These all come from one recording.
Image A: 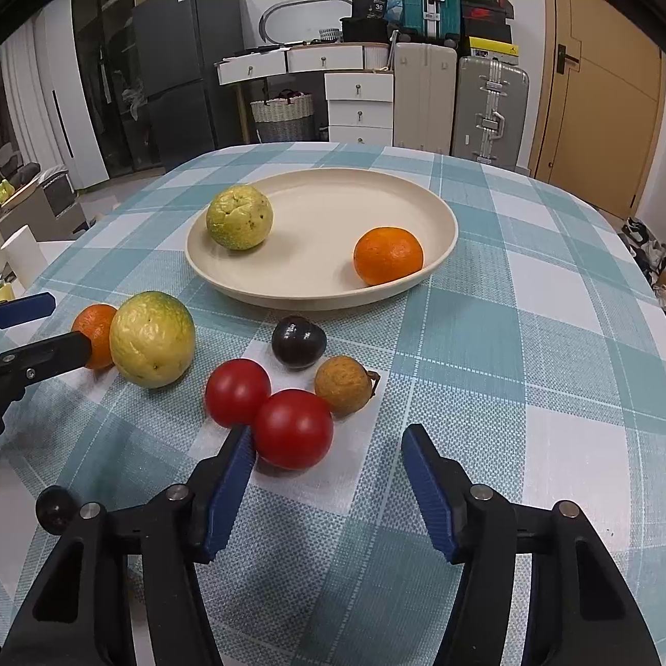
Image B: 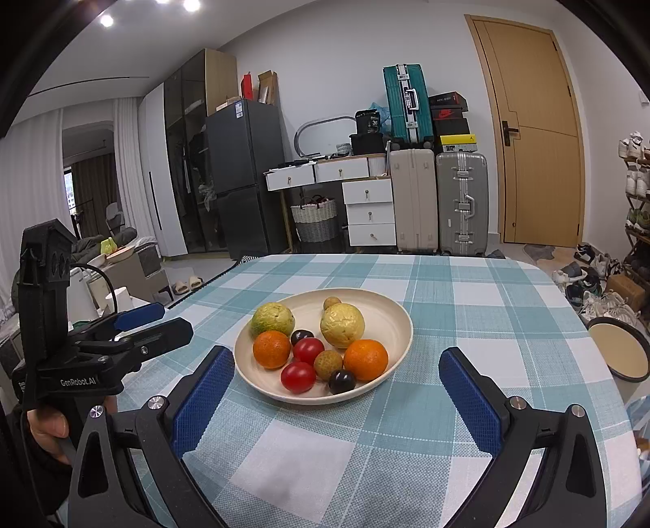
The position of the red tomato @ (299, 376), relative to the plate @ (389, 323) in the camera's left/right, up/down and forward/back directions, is 9 centimeters to the left, 3 centimeters down and 9 centimeters back.
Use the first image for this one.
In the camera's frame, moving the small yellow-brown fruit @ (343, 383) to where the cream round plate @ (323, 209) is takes 1 centimeter to the left, 14 centimeters up and 13 centimeters forward.
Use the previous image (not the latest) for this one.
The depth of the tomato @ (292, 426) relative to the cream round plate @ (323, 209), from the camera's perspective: closer.
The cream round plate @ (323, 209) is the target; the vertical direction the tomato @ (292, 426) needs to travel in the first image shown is up.
